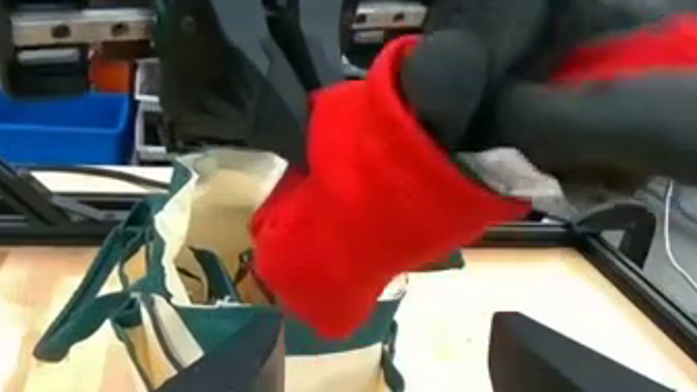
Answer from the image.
* **farther from camera (the glove located at (485, 139) vs the bag located at (328, 390)):** The bag
* **Euclidean distance the glove located at (485, 139) to the bag located at (328, 390):** 13.2 centimetres
* **est. distance the surface at (281, 184) to the surface at (669, 93):** 12.4 centimetres
* **nearest to cam (the surface at (295, 52)|the surface at (669, 93)):** The surface at (669, 93)
* **the surface at (576, 52) camera distance:** 16.3 centimetres
* **true distance the surface at (665, 223) to the surface at (576, 52):** 308.6 centimetres
* **deeper object, the surface at (205, 370) vs the surface at (665, 223):** The surface at (665, 223)
* **less depth (the surface at (355, 25) vs the surface at (281, 184)):** The surface at (281, 184)
